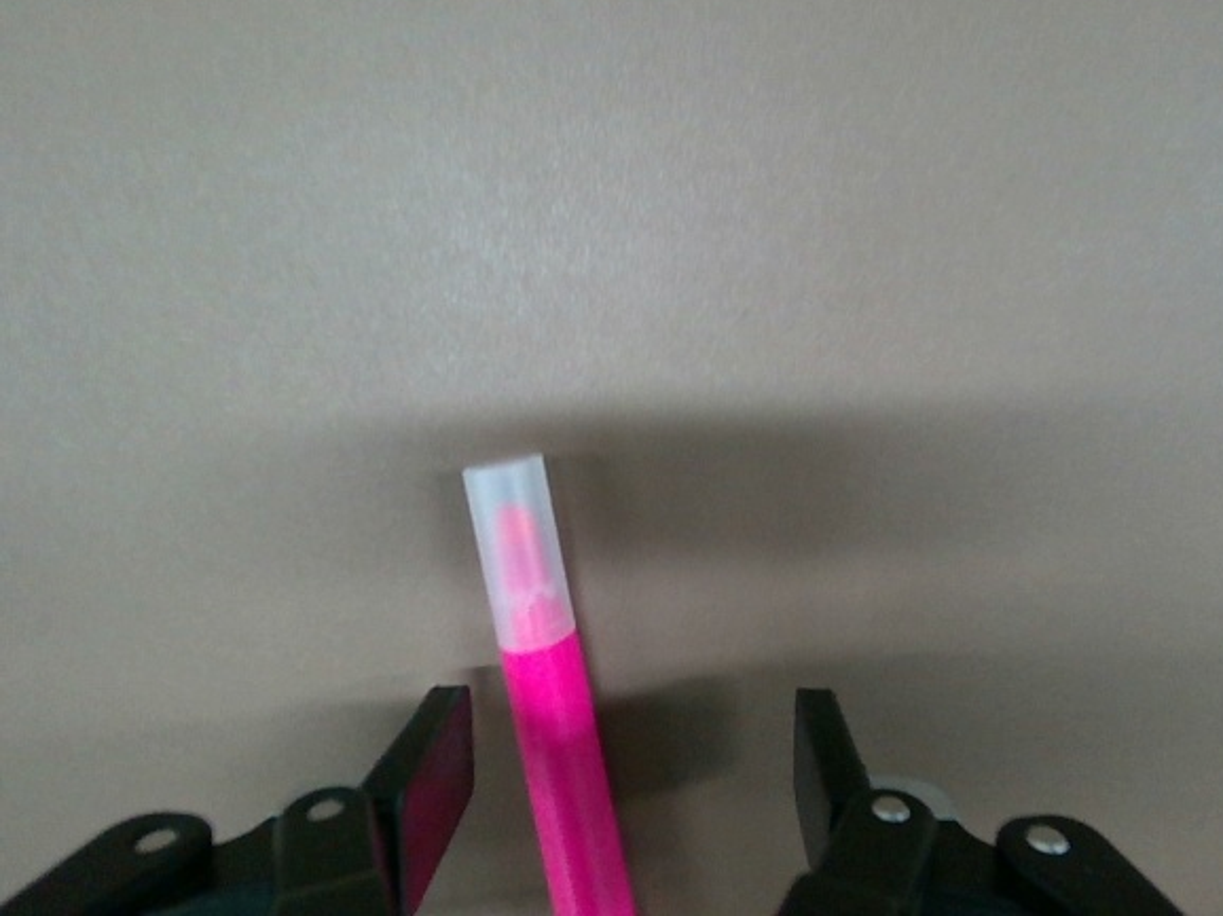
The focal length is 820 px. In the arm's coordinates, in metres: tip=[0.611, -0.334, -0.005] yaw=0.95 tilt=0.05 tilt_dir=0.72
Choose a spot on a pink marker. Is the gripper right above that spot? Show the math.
Pink marker: pixel (546, 749)
Spot straight below the gripper: (632, 724)
Offset right in the image ≈ -0.015 m
Offset up in the image ≈ 0.000 m
Image right, in the arm's axes = (cos(yaw), sin(yaw)) = (cos(0.95), sin(0.95)) = (0.582, 0.813)
Image up, in the arm's axes = (-sin(yaw), cos(yaw)) = (-0.813, 0.582)
Move = offset right · image right + offset up · image up = -0.015 · (0.582, 0.813) + 0.000 · (-0.813, 0.582) = (-0.009, -0.012) m
Target = tip + move = (0.611, -0.334) + (-0.009, -0.012) = (0.602, -0.346) m
Distance to move = √((-0.009)² + (-0.012)²) = 0.015 m
Lined up (within 0.02 m)? 0.015 < 0.02, so yes
